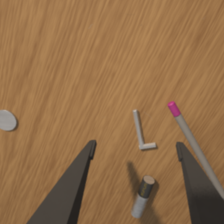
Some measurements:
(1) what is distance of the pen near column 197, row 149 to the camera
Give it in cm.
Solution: The estimated depth of the pen near column 197, row 149 from the camera is 16.5 centimeters.
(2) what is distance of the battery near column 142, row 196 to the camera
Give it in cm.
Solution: The estimated depth of the battery near column 142, row 196 from the camera is 18.7 centimeters.
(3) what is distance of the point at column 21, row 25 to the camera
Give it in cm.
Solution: The estimated depth of the point at column 21, row 25 from the camera is 16.0 centimeters.
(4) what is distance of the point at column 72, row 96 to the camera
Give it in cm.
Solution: The estimated depth of the point at column 72, row 96 from the camera is 17.5 centimeters.
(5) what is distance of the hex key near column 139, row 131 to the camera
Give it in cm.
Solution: The estimated depth of the hex key near column 139, row 131 from the camera is 17.2 centimeters.
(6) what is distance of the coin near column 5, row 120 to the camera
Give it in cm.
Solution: The estimated depth of the coin near column 5, row 120 from the camera is 19.3 centimeters.
